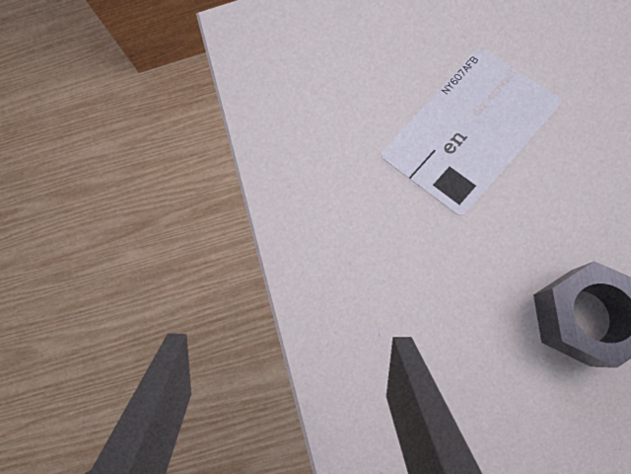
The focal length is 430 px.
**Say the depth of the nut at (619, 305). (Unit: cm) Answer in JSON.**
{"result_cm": 19.8}

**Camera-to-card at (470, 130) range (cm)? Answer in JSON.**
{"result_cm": 23.6}

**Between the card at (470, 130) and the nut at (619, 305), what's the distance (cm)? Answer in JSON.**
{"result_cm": 10.8}

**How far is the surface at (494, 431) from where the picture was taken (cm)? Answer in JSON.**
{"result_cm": 19.8}

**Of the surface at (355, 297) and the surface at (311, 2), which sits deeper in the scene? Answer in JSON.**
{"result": "surface at (311, 2)"}

